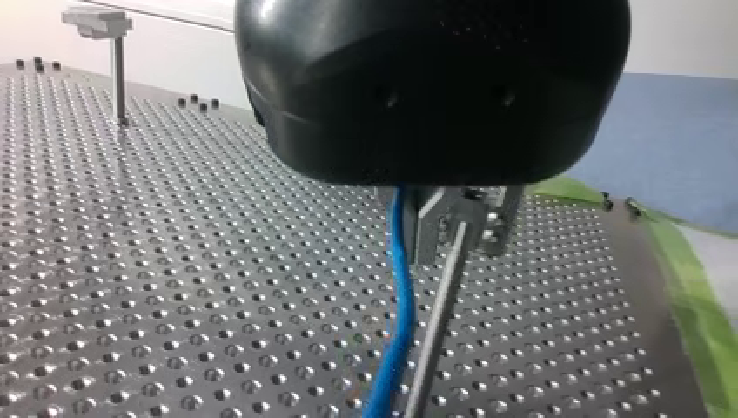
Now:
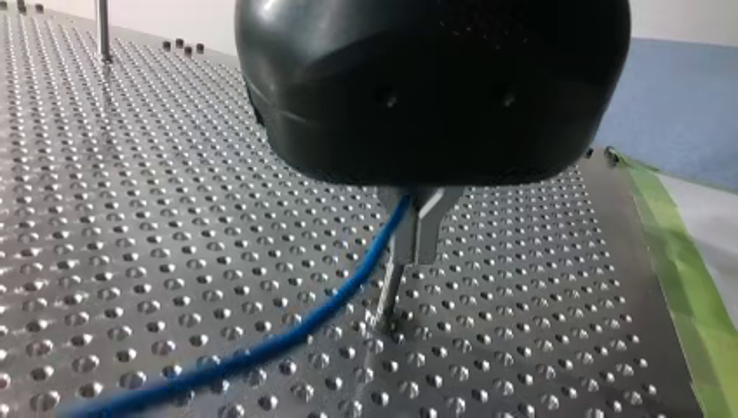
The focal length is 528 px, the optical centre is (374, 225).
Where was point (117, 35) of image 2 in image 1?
[132, 93]
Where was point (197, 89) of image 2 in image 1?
[212, 153]
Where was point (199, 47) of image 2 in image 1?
[214, 103]
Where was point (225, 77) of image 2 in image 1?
[241, 136]
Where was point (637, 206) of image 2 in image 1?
[662, 266]
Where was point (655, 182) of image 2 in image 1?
[677, 235]
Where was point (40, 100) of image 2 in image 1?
[57, 174]
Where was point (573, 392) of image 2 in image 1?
out of view
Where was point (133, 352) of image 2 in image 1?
out of view
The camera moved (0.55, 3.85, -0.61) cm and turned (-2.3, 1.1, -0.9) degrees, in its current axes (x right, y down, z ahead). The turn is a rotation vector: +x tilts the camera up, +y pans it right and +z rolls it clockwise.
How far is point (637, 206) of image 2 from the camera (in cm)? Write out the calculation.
In image 1: (662, 266)
Lens distortion: small
Without the rotation = (662, 266) rotated by (2.3, -1.1, 0.9) degrees = (648, 249)
Shift in y = 249 - 206 = 43 px
Pixels from centre = 249 - 225 = 24 px
Depth = (focal length * move down - pixels from centre * move ahead) / shift = (528 * 3.85 - 24 * (-0.61)) / 43 = (2032.8 - (-14.64)) / 43 = 2047.44 / 43 = 47.6 cm
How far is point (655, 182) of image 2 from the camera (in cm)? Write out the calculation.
In image 1: (677, 235)
Lens distortion: small
Without the rotation = (677, 235) rotated by (2.3, -1.1, 0.9) degrees = (664, 218)
Shift in y = 218 - 182 = 36 px
Pixels from centre = 218 - 225 = -7 px
Depth = (focal length * move down - pixels from centre * move ahead) / shift = (528 * 3.85 - (-7) * (-0.61)) / 36 = (2032.8 - 4.27) / 36 = 2028.53 / 36 = 56.3 cm
